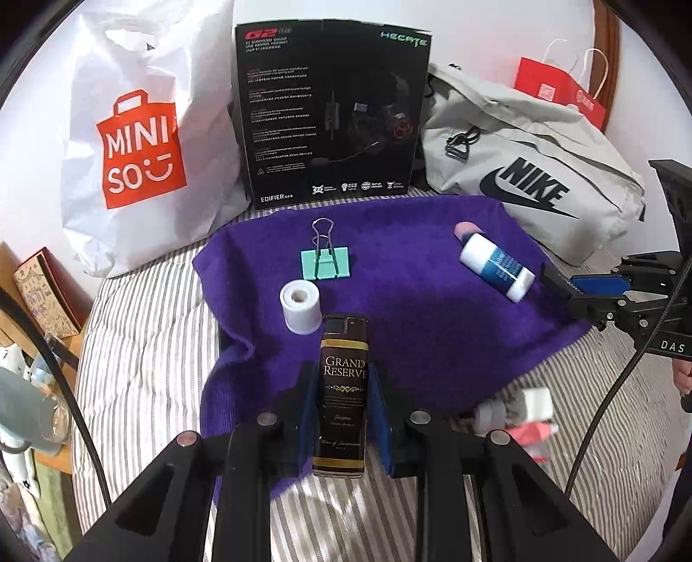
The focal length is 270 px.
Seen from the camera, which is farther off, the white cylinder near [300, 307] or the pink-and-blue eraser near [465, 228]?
The pink-and-blue eraser.

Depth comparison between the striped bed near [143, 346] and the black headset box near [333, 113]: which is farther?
The black headset box.

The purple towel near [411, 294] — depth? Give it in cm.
23.1 centimeters.

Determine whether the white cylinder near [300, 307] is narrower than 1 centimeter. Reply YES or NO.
NO.

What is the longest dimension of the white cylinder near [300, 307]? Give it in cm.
4.3 centimeters.

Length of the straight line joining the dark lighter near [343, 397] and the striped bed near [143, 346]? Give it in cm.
20.5 centimeters.

